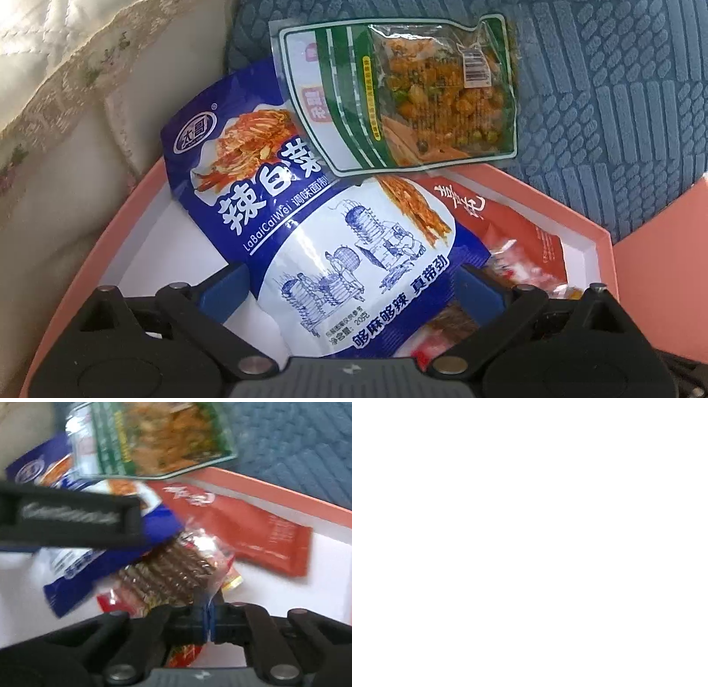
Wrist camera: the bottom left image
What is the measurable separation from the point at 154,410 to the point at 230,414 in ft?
0.22

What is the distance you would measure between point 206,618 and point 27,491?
0.08 m

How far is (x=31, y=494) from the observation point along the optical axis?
0.276ft

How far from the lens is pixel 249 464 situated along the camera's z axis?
23.2 cm

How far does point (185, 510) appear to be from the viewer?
0.723ft

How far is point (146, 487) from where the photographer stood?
23.7cm

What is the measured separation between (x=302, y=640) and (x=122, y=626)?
56mm

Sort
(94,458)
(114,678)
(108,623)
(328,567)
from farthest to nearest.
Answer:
(94,458) → (328,567) → (108,623) → (114,678)

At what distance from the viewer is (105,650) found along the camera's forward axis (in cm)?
7.4

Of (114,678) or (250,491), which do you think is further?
(250,491)

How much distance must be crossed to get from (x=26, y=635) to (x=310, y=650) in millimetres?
197

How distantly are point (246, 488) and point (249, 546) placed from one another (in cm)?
5.7

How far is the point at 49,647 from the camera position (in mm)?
65

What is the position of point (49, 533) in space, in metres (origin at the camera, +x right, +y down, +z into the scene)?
(-0.043, -0.003, 0.088)

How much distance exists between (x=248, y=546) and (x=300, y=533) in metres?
0.05

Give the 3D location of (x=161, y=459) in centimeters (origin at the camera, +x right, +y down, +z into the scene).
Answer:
(-1.3, -7.4, 23.8)

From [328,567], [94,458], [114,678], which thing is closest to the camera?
[114,678]

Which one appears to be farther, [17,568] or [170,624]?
[17,568]

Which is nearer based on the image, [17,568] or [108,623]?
[108,623]

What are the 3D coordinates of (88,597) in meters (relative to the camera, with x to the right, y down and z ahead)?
(-0.068, 0.041, 0.206)

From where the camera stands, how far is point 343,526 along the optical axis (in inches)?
8.10

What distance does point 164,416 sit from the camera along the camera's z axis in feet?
0.74

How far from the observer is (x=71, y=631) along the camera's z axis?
0.08 meters
